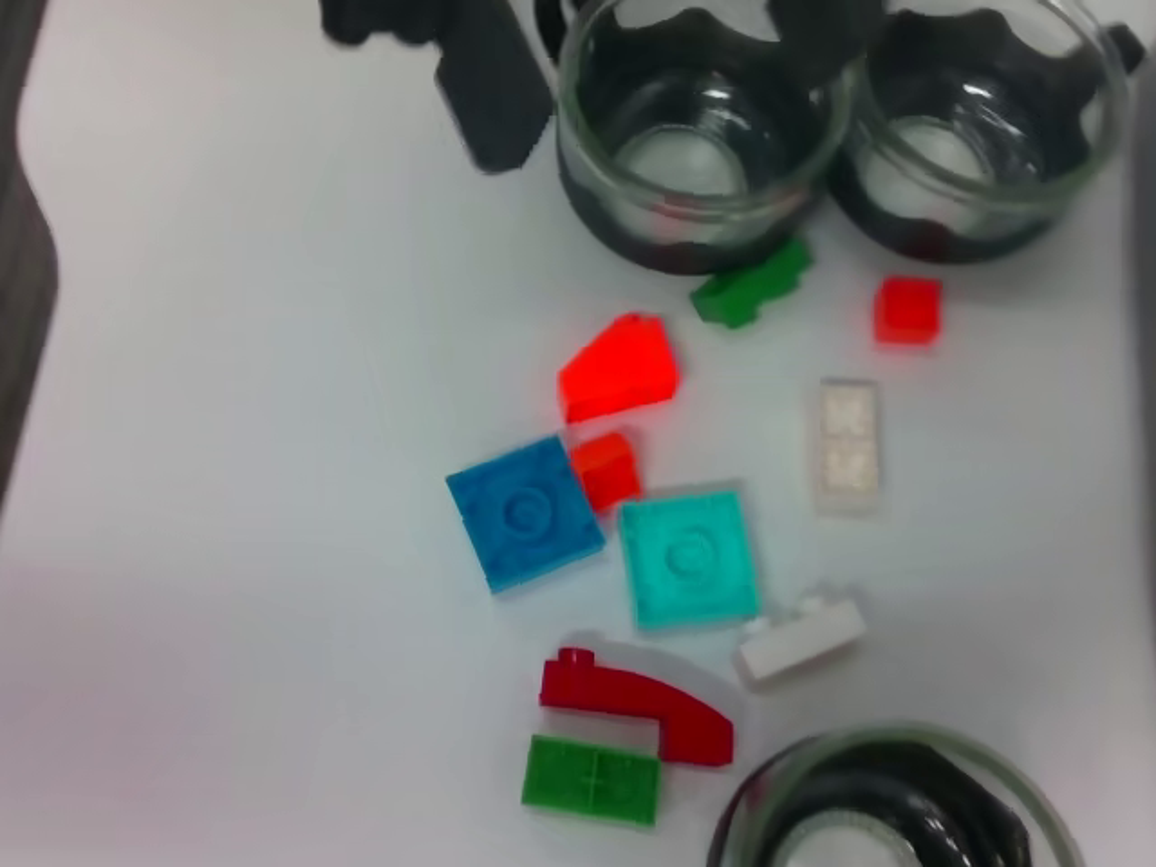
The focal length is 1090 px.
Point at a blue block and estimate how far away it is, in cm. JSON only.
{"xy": [528, 515], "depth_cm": 28.5}
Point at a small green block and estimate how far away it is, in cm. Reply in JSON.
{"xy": [575, 777], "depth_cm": 26.5}
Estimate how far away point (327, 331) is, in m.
0.310
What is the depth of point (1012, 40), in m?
0.321
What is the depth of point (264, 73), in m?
0.340
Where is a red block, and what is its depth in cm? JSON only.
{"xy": [627, 369], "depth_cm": 29.6}
